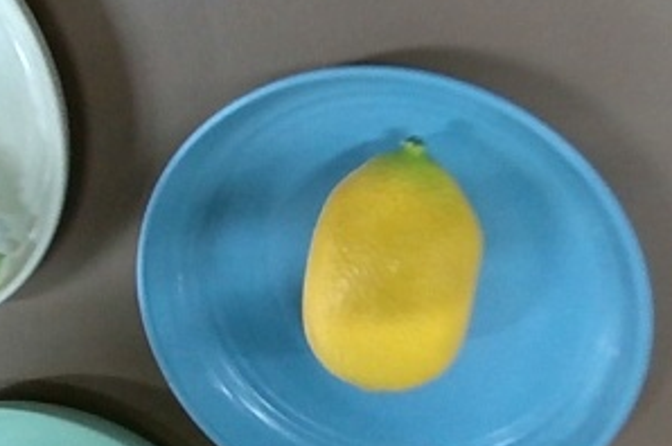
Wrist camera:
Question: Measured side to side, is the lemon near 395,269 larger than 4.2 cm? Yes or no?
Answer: Yes

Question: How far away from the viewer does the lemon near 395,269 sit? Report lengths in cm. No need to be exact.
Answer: 28

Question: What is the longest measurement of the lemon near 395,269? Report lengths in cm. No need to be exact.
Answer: 9

